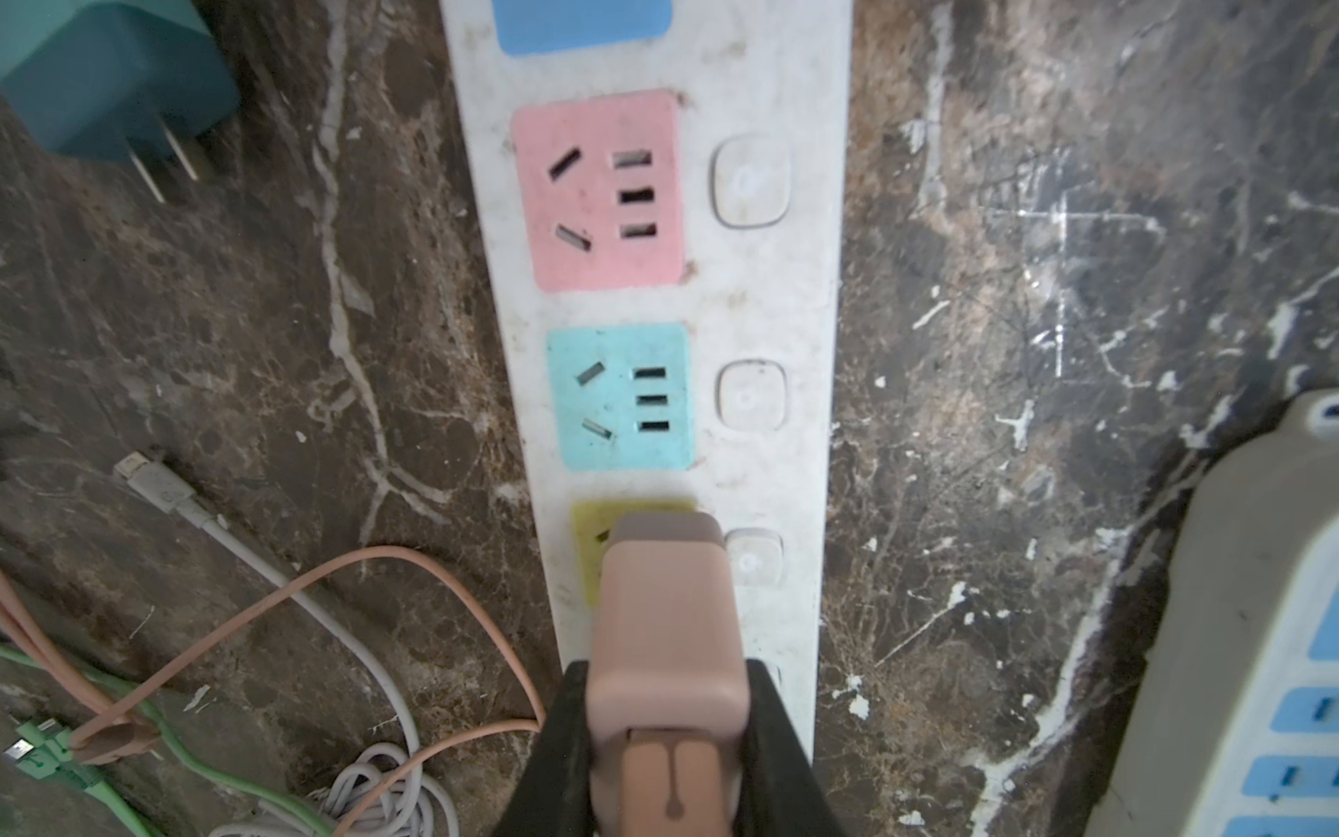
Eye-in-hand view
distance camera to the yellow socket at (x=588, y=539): 5.0 inches
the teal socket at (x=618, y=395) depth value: 4.4 inches
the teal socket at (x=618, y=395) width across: 1.3 inches
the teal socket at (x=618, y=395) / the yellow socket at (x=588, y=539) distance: 1.6 inches
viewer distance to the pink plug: 3.1 inches
